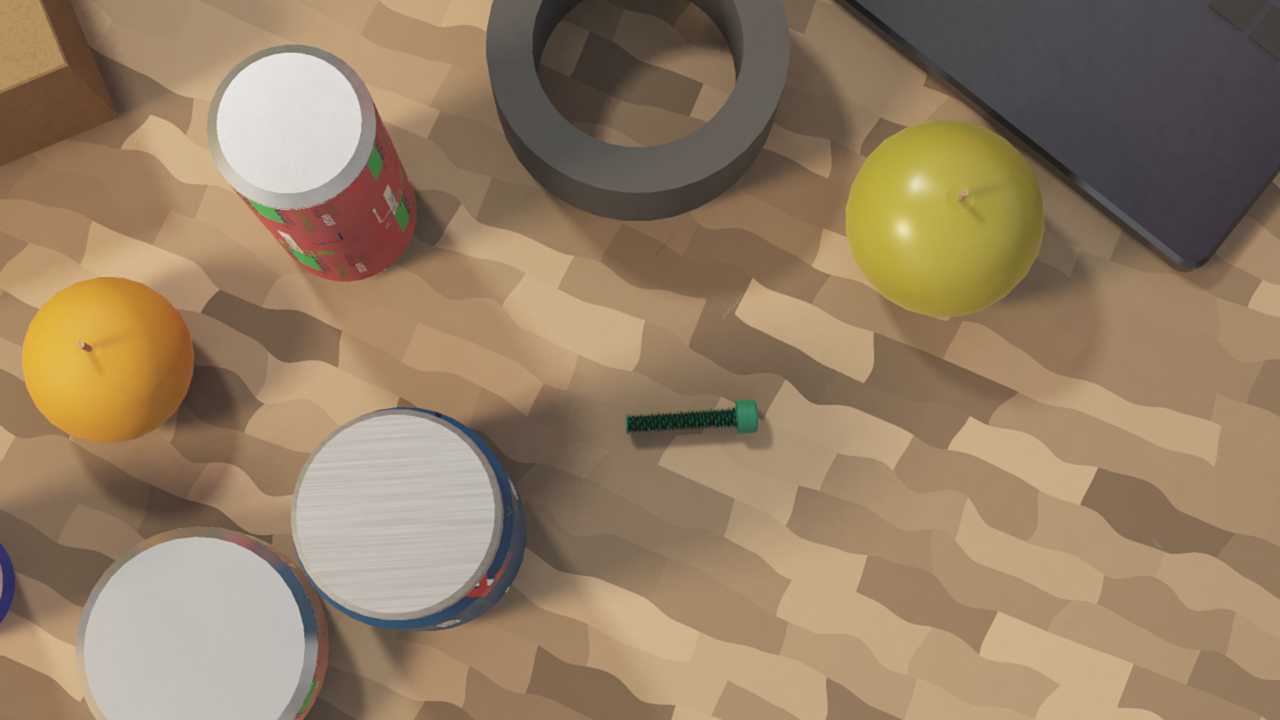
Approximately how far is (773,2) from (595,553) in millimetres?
211

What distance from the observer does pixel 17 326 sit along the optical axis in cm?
74.3

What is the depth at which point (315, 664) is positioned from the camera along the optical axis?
27.37 inches

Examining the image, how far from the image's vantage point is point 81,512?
733mm

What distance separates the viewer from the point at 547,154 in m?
0.705

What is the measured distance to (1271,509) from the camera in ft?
2.419

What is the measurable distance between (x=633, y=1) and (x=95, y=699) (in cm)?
32.5

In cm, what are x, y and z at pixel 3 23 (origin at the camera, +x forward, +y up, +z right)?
(68.7, 11.7, -22.1)

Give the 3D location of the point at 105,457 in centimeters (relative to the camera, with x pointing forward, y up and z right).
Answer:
(73.6, -3.6, -19.9)

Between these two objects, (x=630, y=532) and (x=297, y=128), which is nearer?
(x=297, y=128)

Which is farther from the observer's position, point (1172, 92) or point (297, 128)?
point (1172, 92)

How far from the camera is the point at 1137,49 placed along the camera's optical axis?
75.0 cm

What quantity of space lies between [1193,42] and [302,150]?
0.346 m

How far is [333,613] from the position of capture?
729 millimetres

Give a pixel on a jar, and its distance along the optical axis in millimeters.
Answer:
(408, 521), 618 millimeters

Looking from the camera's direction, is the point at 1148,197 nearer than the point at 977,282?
No

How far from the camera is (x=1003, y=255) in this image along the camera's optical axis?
69.1 cm

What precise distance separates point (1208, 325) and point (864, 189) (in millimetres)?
149
